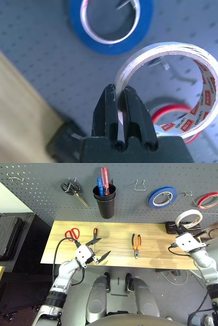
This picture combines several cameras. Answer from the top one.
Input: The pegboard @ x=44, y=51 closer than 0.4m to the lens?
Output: yes
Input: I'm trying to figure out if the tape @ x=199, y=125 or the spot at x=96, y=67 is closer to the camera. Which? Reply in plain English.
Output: Going with the tape @ x=199, y=125.
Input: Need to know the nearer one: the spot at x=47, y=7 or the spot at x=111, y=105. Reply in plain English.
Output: Pretty sure it's the spot at x=111, y=105.
